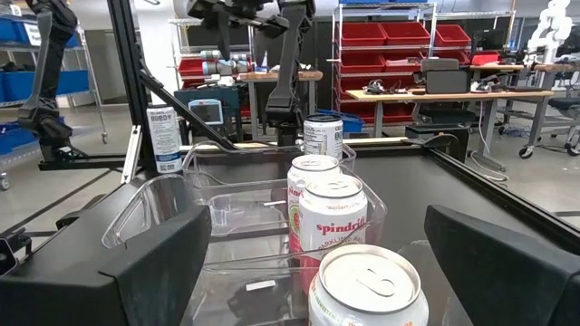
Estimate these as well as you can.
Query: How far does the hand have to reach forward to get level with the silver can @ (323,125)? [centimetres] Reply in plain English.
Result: In the gripper's forward direction, the gap from the tips to the silver can @ (323,125) measures 31.0cm.
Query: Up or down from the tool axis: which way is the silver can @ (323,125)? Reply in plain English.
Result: To aim directly at the silver can @ (323,125), the end effector must shift, in its own frame, down.
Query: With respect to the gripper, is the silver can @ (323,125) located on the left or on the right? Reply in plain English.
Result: Measured against the claw, the silver can @ (323,125) lies right.
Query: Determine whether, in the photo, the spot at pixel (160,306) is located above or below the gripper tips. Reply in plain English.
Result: In the photo, the spot at pixel (160,306) is below the gripper tips.
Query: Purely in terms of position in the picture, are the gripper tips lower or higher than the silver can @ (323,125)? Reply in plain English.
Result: In the picture, the gripper tips appear lower than the silver can @ (323,125).
